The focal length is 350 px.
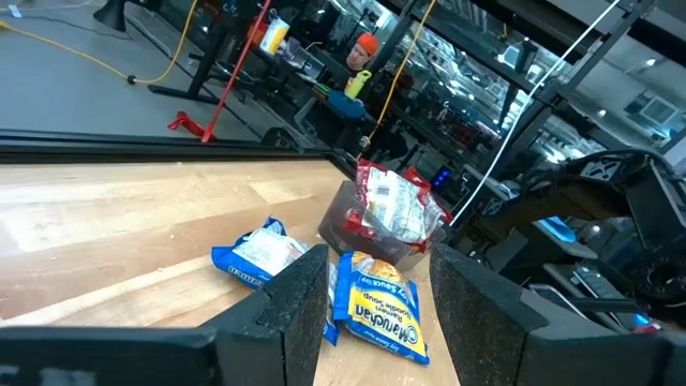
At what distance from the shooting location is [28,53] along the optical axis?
2.061 meters

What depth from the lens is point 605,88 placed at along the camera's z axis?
336.4 cm

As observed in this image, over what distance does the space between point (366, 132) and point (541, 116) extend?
159.3cm

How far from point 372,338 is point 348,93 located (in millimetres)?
2272

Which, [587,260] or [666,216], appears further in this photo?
[587,260]

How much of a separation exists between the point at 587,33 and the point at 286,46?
7.689 ft

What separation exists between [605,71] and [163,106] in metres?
3.987

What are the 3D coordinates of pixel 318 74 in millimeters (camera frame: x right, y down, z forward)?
(-181, -814, 2305)

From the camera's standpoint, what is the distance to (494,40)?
3.095 m

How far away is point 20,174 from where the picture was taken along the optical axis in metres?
0.291

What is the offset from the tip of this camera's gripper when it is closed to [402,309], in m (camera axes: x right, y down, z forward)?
(0.051, 0.103, 0.268)

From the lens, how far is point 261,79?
3525 millimetres

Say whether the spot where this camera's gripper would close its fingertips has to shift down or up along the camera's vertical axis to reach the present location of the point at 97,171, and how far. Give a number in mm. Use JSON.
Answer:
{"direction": "up", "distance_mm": 45}

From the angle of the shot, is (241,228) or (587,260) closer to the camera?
(241,228)

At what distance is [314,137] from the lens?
9.332ft

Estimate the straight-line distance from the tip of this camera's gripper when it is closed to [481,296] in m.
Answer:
0.042

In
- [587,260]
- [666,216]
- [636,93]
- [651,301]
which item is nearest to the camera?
[651,301]

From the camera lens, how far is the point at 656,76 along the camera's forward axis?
3.184 metres

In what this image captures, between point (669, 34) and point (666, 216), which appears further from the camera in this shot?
point (669, 34)

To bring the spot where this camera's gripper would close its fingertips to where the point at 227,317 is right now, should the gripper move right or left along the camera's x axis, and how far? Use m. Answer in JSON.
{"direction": "left", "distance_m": 0.031}

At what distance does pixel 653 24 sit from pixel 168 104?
12.564ft

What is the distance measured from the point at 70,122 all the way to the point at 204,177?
1.861 metres

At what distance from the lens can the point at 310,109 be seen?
2888 mm

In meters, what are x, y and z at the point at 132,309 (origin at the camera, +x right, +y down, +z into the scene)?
(-0.158, 0.083, 0.255)

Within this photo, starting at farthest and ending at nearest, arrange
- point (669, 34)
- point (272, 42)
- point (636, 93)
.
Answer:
point (636, 93) → point (669, 34) → point (272, 42)

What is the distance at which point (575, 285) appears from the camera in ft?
3.415

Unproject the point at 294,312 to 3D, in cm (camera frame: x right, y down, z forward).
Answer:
(-1.0, 2.2, 6.5)
